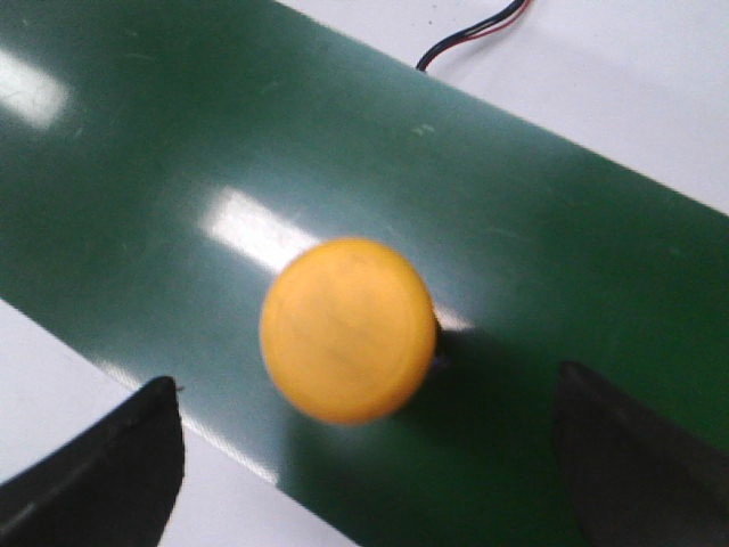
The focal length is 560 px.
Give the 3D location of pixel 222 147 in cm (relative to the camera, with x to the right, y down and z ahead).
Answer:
(-5.1, -4.2, 20.9)

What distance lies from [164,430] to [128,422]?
12mm

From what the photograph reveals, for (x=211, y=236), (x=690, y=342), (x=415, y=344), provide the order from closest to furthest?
(x=415, y=344) < (x=690, y=342) < (x=211, y=236)

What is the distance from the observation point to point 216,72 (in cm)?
21.4

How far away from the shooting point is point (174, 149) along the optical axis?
0.21 meters

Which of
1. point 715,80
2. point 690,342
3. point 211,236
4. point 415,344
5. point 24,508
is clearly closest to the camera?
point 24,508

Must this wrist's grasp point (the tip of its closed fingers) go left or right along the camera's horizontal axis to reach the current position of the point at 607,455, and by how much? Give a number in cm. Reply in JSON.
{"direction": "right", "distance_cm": 3.8}

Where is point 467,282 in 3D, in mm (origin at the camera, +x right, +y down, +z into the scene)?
(36, 7, 189)

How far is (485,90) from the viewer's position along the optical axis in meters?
0.27

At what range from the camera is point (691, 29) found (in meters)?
0.26

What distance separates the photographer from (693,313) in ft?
0.58

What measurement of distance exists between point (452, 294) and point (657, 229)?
69 mm

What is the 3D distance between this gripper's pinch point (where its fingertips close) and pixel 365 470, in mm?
76

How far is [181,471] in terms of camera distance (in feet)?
0.37

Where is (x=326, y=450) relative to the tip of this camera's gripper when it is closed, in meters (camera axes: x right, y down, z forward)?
(-0.014, 0.031, 0.070)

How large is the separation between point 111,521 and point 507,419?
12.8cm

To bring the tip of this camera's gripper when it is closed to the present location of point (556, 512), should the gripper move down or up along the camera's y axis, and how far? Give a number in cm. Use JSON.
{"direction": "down", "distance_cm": 4.5}

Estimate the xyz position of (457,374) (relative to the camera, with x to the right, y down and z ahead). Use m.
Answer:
(0.032, 0.037, 0.184)

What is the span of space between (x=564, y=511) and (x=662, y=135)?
0.17 meters

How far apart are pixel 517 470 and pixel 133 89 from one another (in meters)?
0.19

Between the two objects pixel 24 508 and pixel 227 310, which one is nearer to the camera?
pixel 24 508

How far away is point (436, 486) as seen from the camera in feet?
0.59

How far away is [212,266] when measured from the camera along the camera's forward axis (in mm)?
202

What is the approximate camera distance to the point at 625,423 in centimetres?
8.7

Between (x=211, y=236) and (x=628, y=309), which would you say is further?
(x=211, y=236)

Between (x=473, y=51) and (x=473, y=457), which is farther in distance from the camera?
(x=473, y=51)

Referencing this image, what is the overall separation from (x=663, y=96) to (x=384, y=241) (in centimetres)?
16.1
